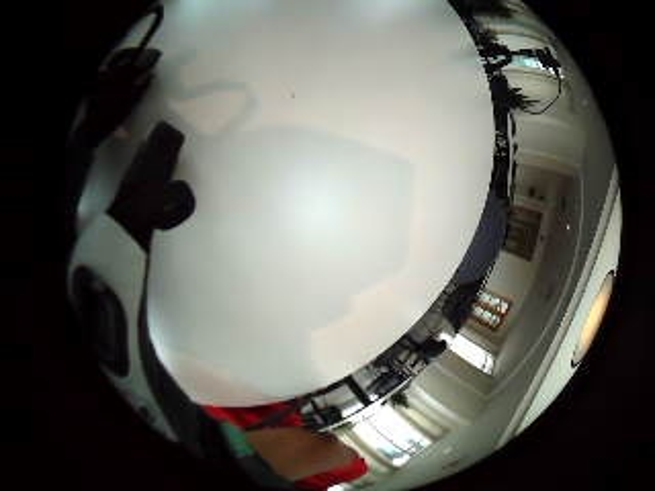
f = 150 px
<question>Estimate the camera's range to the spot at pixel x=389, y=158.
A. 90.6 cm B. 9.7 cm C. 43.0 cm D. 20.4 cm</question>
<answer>B. 9.7 cm</answer>
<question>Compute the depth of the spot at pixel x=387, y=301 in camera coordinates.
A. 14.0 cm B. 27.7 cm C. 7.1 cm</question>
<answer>A. 14.0 cm</answer>
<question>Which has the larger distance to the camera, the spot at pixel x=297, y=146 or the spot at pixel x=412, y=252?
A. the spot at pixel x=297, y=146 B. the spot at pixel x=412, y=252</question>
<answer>B. the spot at pixel x=412, y=252</answer>
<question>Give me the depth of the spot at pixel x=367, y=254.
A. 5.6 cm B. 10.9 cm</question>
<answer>B. 10.9 cm</answer>
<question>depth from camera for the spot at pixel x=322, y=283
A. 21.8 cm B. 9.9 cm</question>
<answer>B. 9.9 cm</answer>
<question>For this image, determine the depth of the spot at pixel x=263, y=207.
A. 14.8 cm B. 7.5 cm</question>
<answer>B. 7.5 cm</answer>
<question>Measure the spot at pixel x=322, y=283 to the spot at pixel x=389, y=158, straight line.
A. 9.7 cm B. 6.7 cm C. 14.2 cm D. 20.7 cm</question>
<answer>A. 9.7 cm</answer>
